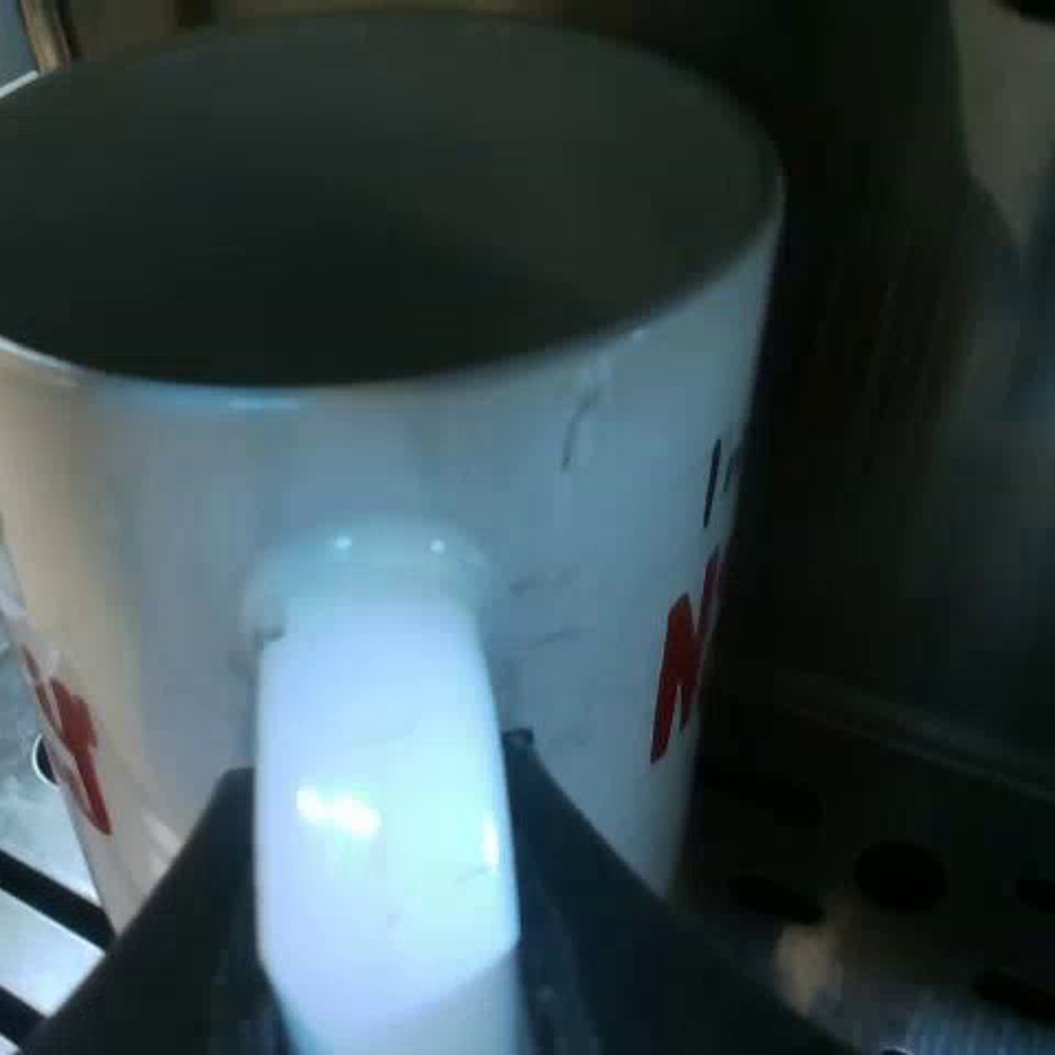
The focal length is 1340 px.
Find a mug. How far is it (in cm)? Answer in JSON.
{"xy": [335, 335], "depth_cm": 17.3}
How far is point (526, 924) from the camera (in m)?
0.086
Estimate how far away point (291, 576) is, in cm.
10.5
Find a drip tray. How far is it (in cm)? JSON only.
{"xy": [871, 878], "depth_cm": 17.0}
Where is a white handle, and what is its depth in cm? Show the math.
Pixel: (383, 836)
Endpoints: (256, 794), (504, 787)
Span in pixels = √((504 - 256)² + (794 - 787)²) = 248 px
Real span ≈ 1.7 cm
Depth = focal length × real span / span in pixels = 1340 × 1.7 / 248 = 9.2 cm
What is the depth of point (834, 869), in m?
0.172
